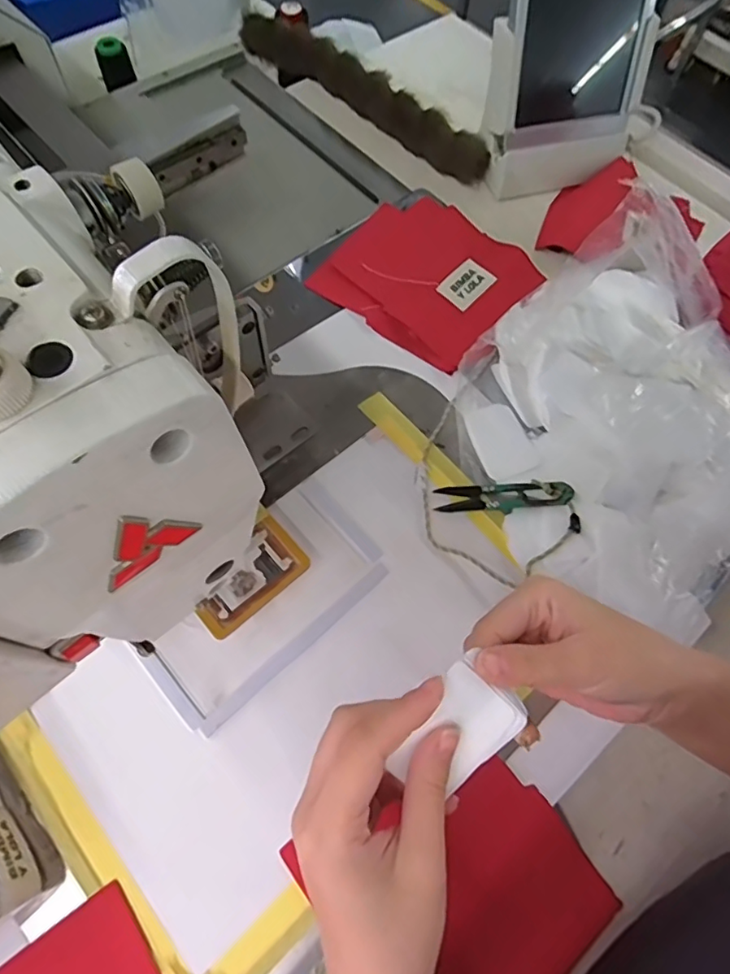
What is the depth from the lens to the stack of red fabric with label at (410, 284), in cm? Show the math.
Edges: (305, 284), (544, 278)
Real size across the view ~ 22.8 cm
Size in pixels = sqrt((544 - 305)**2 + (284 - 278)**2) = 239 px
Focal length ~ 550 px
Depth = focal length * real size / size in pixels = 550 * 22.8 / 239 = 52.5 cm
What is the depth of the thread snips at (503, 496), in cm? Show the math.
Edges: (436, 506), (572, 500)
Real size across the view ~ 10.6 cm
Size in pixels = sqrt((572 - 436)**2 + (506 - 500)**2) = 136 px
Depth = focal length * real size / size in pixels = 550 * 10.6 / 136 = 42.9 cm
